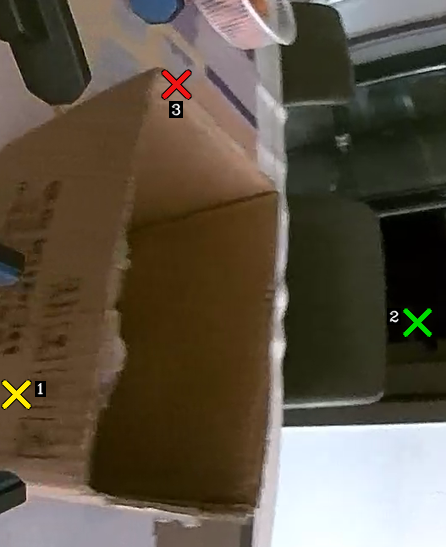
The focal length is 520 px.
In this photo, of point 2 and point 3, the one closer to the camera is point 3.
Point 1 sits 22 cm from the camera.
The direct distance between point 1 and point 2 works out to 172 cm.
